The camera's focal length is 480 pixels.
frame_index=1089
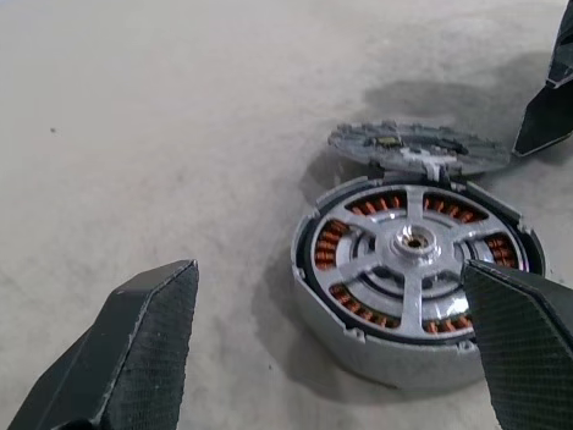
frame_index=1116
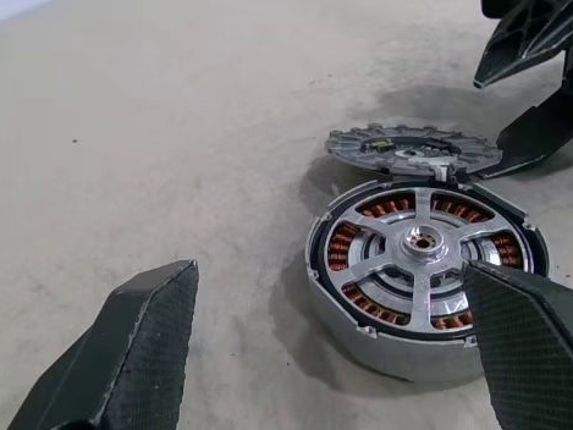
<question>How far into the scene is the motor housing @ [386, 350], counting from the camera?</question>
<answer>16 centimeters</answer>
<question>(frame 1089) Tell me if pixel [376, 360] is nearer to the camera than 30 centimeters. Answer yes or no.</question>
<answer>yes</answer>
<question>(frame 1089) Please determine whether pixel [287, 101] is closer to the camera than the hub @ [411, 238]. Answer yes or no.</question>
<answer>no</answer>
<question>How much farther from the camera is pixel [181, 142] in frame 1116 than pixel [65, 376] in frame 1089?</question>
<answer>26 centimeters</answer>
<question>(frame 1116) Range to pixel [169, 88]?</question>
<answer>39 centimeters</answer>
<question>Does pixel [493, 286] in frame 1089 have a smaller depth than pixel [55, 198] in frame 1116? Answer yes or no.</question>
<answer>yes</answer>
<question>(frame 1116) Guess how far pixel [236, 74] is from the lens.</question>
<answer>40 centimeters</answer>
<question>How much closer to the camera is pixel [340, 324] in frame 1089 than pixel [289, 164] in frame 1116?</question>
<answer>13 centimeters</answer>
